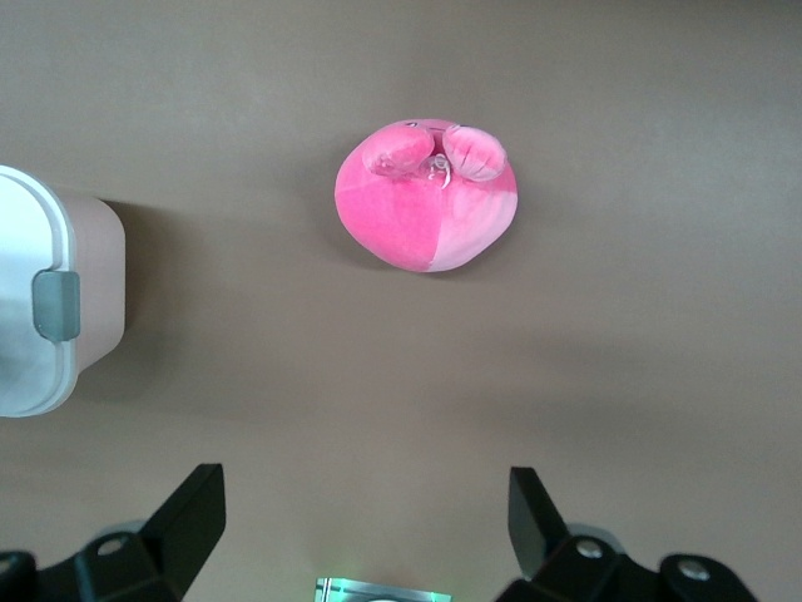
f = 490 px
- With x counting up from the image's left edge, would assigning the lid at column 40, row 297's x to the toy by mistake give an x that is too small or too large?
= too small
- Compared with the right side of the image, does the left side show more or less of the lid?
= more
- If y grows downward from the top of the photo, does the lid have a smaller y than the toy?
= no
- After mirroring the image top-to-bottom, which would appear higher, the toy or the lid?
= the lid
